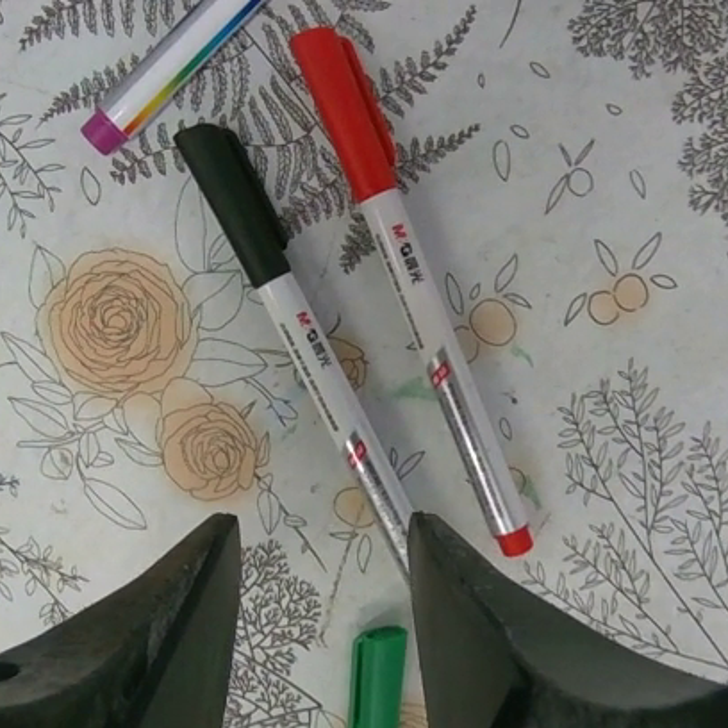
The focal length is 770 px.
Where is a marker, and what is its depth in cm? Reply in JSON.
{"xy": [327, 57], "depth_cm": 18.2}
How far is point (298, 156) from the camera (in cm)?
19.7
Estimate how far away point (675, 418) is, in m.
0.21
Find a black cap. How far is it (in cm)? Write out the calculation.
Location: (211, 147)
Edges: (199, 125), (278, 275)
Apparent size = √((278 − 199)² + (275 − 125)²) = 170 px
Real size ≈ 4.1 cm
Depth = focal length × real size ÷ apparent size = 770 × 4.1 ÷ 170 = 18.6 cm
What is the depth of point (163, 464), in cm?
21.0
